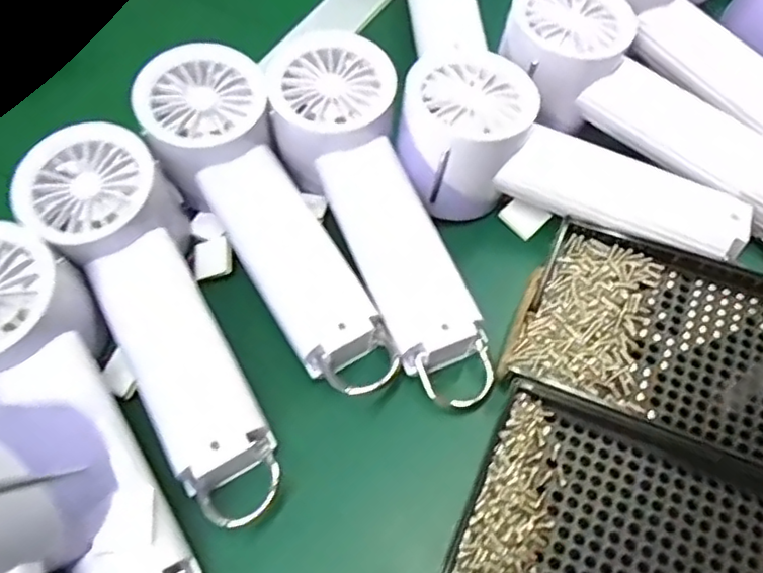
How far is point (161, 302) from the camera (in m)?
0.27
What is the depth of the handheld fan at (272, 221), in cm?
31.6
